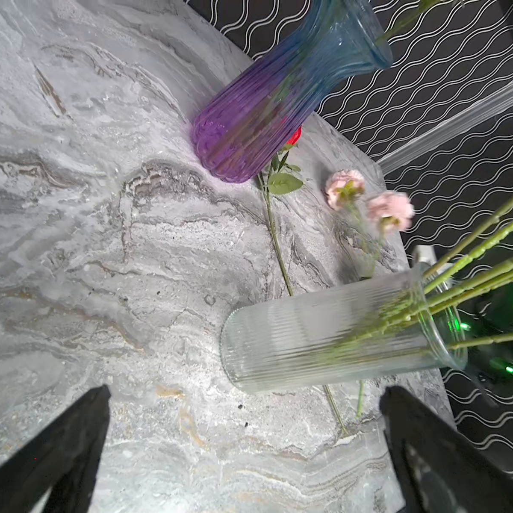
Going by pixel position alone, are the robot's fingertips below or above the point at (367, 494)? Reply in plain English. The robot's fingertips appear above the point at (367, 494) in the image.
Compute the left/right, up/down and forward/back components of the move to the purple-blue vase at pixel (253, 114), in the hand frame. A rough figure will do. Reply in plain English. You'd move 1 centimeter to the right, 6 centimeters up and 27 centimeters forward.
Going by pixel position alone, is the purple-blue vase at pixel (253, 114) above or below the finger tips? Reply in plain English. In the shot, the purple-blue vase at pixel (253, 114) is above the finger tips.
